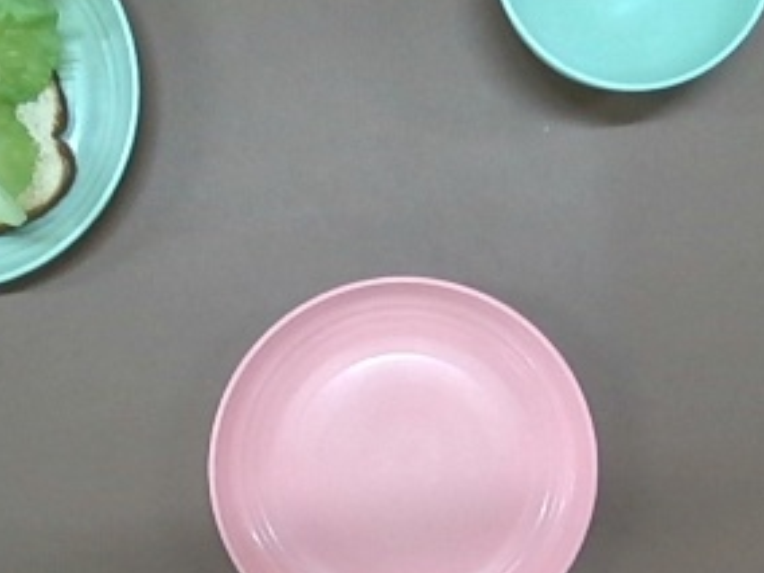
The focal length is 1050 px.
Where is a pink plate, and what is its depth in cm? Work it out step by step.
Location: (402, 464)
Edges: (211, 468), (595, 468)
Apparent size = 595 - 211 = 384 px
Real size ~ 19.6 cm
Distance = focal length * real size / apparent size = 1050 * 19.6 / 384 = 53.6 cm
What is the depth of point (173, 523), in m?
0.56
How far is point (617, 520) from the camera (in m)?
0.56
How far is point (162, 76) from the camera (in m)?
0.54
